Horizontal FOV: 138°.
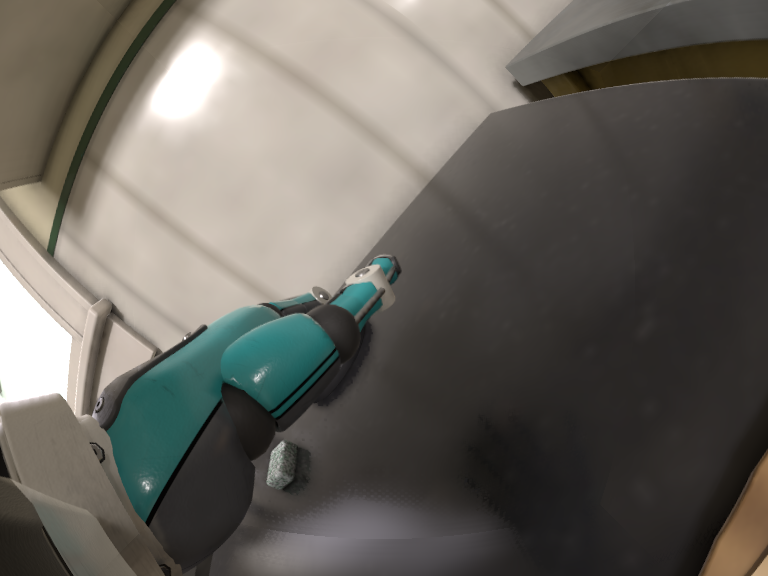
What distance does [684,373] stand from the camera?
0.062 meters

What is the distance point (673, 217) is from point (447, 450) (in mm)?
137

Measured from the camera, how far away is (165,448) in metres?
0.035

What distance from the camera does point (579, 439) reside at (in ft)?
0.265

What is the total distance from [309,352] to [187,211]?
476 millimetres

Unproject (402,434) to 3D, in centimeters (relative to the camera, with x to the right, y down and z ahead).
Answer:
(1.0, 7.6, 15.4)

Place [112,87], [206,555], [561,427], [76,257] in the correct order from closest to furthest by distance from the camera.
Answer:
[206,555], [561,427], [112,87], [76,257]

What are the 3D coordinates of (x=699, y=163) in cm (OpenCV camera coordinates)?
(13.7, -5.4, 8.3)

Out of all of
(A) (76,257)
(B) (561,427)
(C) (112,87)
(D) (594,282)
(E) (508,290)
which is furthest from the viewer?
(A) (76,257)

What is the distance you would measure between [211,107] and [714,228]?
531 mm

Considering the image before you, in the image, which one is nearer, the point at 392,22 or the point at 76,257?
the point at 392,22

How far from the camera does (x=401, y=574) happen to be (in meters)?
0.093

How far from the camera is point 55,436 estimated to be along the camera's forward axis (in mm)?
21

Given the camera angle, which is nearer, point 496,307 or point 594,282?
point 594,282

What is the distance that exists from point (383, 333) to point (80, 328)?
64.8 centimetres

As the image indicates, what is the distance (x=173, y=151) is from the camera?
1.246ft

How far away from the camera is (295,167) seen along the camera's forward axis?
1.375ft

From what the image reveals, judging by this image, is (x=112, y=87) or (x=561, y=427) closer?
(x=561, y=427)

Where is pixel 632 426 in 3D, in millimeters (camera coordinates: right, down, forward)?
(73, 41, 68)

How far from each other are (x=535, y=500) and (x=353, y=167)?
17.11 inches

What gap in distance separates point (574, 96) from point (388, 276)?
10.19 inches

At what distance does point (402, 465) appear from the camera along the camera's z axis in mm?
139

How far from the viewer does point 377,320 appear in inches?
10.72
